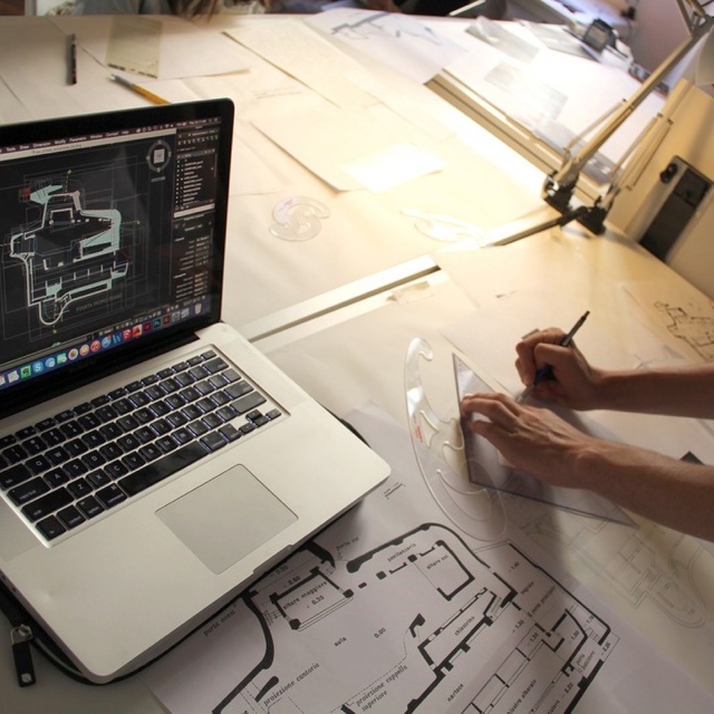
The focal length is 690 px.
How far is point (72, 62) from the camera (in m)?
1.23
